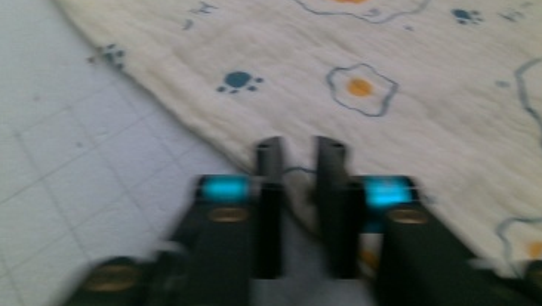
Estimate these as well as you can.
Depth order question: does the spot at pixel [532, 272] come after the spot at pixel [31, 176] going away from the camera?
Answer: no
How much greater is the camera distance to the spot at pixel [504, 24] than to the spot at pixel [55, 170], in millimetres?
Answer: 55 millimeters
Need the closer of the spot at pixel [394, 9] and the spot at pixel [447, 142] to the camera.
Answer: the spot at pixel [447, 142]
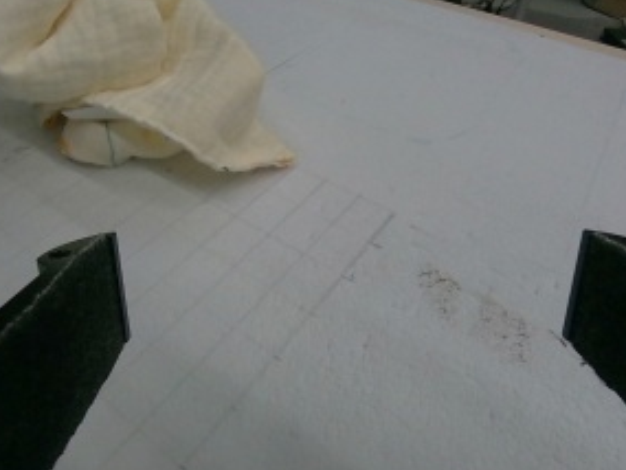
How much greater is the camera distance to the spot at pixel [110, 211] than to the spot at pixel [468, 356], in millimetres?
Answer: 40 millimeters
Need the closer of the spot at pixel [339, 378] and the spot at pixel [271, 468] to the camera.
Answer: the spot at pixel [271, 468]
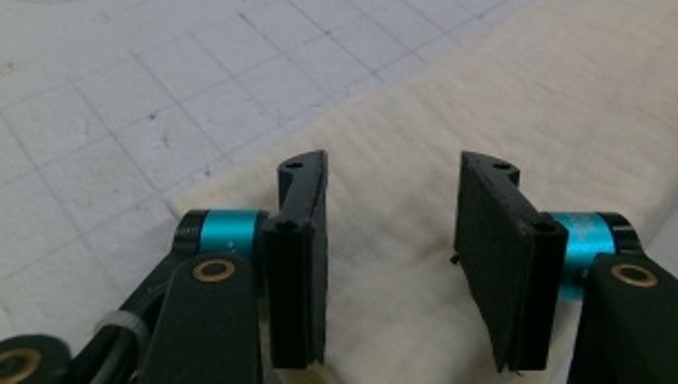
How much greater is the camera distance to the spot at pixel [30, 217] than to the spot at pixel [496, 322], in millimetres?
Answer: 34 millimeters
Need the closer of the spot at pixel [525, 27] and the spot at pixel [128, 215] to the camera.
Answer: the spot at pixel [128, 215]
